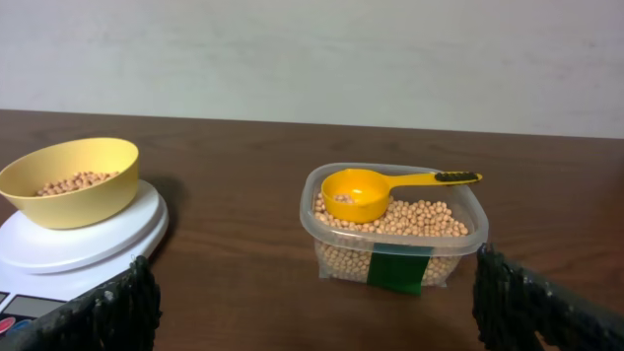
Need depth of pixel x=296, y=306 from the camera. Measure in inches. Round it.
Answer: 11
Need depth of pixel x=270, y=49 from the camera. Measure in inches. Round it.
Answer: 22
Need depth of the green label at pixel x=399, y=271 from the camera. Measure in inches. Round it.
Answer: 11
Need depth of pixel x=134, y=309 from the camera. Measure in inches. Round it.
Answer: 3
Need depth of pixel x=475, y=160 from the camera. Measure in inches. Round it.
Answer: 20
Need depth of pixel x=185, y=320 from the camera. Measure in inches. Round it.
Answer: 10
